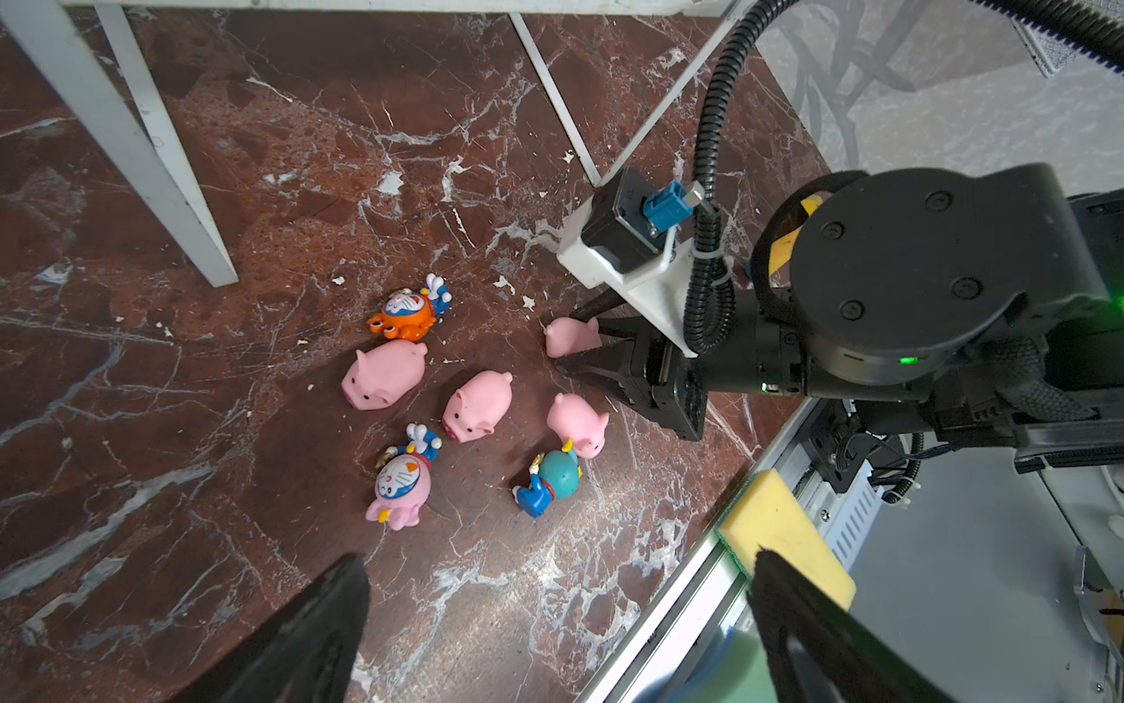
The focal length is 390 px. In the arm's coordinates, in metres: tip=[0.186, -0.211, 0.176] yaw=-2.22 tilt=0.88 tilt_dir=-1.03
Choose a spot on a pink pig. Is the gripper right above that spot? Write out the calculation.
Pink pig: pixel (477, 406)
Where the gripper would land: (442, 528)
Offset right in the image ≈ 0.012 m
Offset up in the image ≈ 0.065 m
Image right, in the arm's axes = (cos(yaw), sin(yaw)) = (cos(-2.22), sin(-2.22)) = (-0.605, -0.797)
Image up, in the arm's axes = (-sin(yaw), cos(yaw)) = (0.797, -0.605)
Move = offset right × image right + offset up × image up = 0.012 × (-0.605, -0.797) + 0.065 × (0.797, -0.605) = (0.045, -0.049) m
Target = tip + move = (0.186, -0.211) + (0.045, -0.049) = (0.231, -0.260) m
Length of the move = √(0.045² + (-0.049)²) = 0.067 m
Lined up (within 0.02 m)? 0.067 ≥ 0.02, so no
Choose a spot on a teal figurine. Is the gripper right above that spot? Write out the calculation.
Teal figurine: pixel (556, 472)
Where the gripper would land: (442, 528)
Offset right in the image ≈ 0.064 m
Offset up in the image ≈ 0.030 m
Image right, in the arm's axes = (cos(yaw), sin(yaw)) = (cos(-2.22), sin(-2.22)) = (-0.605, -0.797)
Image up, in the arm's axes = (-sin(yaw), cos(yaw)) = (0.797, -0.605)
Move = offset right × image right + offset up × image up = 0.064 × (-0.605, -0.797) + 0.030 × (0.797, -0.605) = (-0.015, -0.069) m
Target = tip + move = (0.186, -0.211) + (-0.015, -0.069) = (0.171, -0.280) m
Length of the move = √((-0.015)² + (-0.069)²) = 0.071 m
Lined up (within 0.02 m)? 0.071 ≥ 0.02, so no
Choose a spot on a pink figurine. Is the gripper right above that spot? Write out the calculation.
Pink figurine: pixel (384, 372)
Where the gripper would land: (442, 528)
Offset right in the image ≈ -0.043 m
Offset up in the image ≈ 0.080 m
Image right, in the arm's axes = (cos(yaw), sin(yaw)) = (cos(-2.22), sin(-2.22)) = (-0.605, -0.797)
Image up, in the arm's axes = (-sin(yaw), cos(yaw)) = (0.797, -0.605)
Move = offset right × image right + offset up × image up = -0.043 × (-0.605, -0.797) + 0.080 × (0.797, -0.605) = (0.090, -0.014) m
Target = tip + move = (0.186, -0.211) + (0.090, -0.014) = (0.276, -0.225) m
Length of the move = √(0.090² + (-0.014)²) = 0.091 m
Lined up (within 0.02 m)? 0.091 ≥ 0.02, so no
